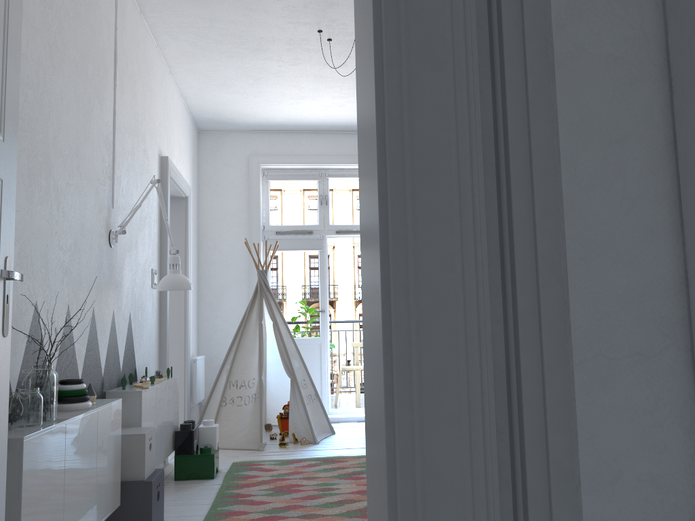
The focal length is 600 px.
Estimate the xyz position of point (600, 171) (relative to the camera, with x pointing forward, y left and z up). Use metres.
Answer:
(0.68, -0.28, 0.11)

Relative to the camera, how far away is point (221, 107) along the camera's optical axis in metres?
5.44

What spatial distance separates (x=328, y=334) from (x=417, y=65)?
5.51 metres

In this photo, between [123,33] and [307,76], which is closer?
[123,33]

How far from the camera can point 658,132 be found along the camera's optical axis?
0.69 meters

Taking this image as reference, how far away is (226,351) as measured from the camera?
5837 millimetres

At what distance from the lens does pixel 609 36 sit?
69cm

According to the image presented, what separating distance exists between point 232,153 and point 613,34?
18.4 feet

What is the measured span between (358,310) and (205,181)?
2276 cm

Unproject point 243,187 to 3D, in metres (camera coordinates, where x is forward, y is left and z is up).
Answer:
(6.02, 1.04, 0.78)

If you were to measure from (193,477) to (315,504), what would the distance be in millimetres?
1003

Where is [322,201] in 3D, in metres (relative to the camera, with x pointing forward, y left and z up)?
(6.15, 0.26, 0.66)

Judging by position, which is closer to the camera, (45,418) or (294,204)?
(45,418)

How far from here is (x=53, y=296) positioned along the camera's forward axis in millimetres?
2352

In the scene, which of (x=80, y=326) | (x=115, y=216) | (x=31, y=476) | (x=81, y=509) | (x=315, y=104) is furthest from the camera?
(x=315, y=104)

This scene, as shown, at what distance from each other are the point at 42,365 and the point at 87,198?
100cm

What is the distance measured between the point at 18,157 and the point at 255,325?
10.6 feet

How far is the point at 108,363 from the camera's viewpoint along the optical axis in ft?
9.94

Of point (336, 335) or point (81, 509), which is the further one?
point (336, 335)

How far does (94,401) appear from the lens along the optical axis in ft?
8.03

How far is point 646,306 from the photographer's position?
66cm

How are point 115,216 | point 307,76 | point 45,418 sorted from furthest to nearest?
point 307,76 > point 115,216 > point 45,418

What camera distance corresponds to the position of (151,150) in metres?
4.03
